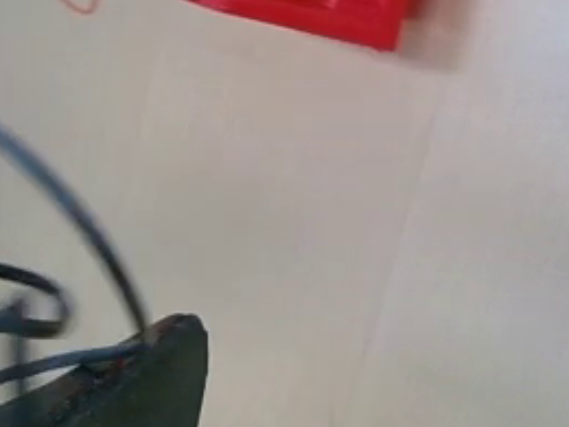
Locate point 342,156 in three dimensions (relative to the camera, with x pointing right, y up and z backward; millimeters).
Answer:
(26, 25, -383)

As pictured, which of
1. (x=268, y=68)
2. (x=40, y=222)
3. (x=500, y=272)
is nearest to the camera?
(x=500, y=272)

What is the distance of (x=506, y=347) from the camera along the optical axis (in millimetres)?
316

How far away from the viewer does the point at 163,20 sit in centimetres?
48.9

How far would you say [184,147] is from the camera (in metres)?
0.472

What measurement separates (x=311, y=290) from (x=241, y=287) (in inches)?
1.94

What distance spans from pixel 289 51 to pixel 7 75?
0.952ft

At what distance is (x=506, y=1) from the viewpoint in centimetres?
31.8

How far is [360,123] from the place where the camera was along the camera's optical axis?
0.375m

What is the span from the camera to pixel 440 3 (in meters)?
0.342

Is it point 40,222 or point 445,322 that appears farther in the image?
point 40,222

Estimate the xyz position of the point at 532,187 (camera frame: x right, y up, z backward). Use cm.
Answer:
(9.1, 1.0, -30.8)

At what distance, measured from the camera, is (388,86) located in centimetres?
36.3

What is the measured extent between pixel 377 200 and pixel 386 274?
32 millimetres

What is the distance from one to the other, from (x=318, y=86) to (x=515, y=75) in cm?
10.6

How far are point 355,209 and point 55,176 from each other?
0.262 meters

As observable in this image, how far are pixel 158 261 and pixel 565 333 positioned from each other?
0.253 metres

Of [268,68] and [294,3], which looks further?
[268,68]

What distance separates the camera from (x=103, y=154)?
53.2 cm

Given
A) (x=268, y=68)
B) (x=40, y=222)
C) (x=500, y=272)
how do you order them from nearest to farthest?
(x=500, y=272) < (x=268, y=68) < (x=40, y=222)

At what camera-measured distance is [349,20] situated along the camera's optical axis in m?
0.321

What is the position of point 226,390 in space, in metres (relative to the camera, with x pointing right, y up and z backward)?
(-0.027, -0.088, -0.443)
